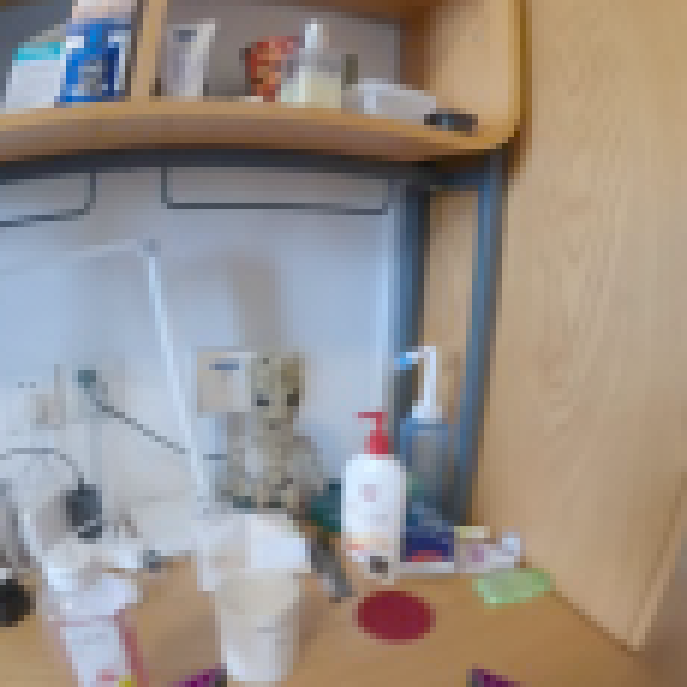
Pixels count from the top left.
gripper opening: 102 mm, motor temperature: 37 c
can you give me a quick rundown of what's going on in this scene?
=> it's a blurry view of a cluttered desk against a pale wall, with bottles, a cup, a figure and various small items on it. above the desk there's a shelf holding more containers and tubes. some cables and wall sockets are visible on the left.
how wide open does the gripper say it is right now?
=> 102 mm
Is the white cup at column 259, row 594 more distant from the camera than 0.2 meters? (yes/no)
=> Yes.
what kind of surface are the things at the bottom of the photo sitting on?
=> they're on a light wood-coloured desk.
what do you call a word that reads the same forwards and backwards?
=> a palindrome
